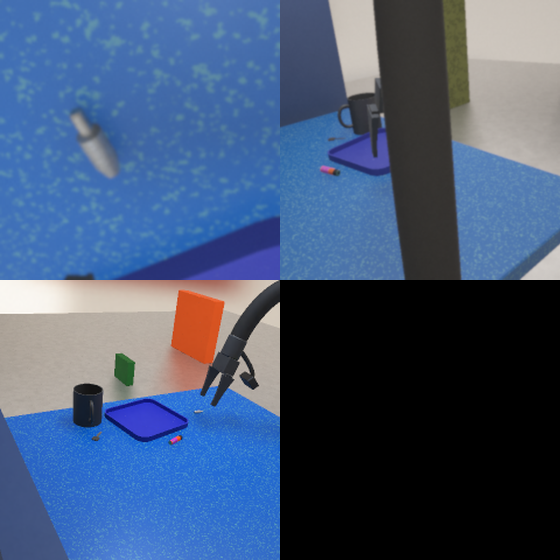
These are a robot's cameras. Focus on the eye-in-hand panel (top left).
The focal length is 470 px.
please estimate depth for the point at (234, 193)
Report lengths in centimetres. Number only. 20.0
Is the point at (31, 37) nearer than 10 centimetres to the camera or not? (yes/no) no
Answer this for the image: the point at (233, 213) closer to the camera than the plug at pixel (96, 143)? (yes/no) no
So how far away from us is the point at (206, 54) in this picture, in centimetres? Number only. 15.2
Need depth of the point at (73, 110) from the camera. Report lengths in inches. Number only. 6.5
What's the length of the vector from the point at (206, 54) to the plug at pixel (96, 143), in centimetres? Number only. 5.1
